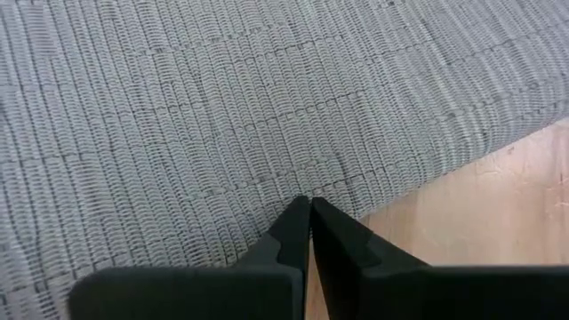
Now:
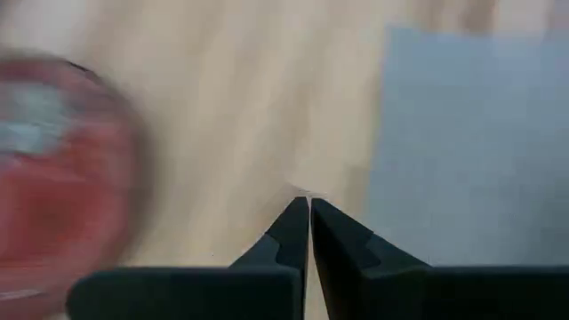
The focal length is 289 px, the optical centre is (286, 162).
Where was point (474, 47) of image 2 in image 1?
out of view
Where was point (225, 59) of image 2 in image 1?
out of view
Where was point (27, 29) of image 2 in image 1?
out of view
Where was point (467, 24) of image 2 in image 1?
out of view
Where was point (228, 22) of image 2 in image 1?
out of view
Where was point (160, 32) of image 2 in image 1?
out of view
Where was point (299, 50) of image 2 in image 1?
out of view
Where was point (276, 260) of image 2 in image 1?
on the gripper
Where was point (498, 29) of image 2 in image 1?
out of view
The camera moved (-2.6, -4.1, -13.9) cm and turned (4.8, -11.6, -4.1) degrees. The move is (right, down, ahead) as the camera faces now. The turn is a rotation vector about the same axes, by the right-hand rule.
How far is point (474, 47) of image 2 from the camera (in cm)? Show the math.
Same point in image 1: out of view, so can't triangulate
Depth ≈ 25.9 cm
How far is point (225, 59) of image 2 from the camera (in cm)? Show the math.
Same point in image 1: out of view, so can't triangulate
Depth ≈ 24.8 cm
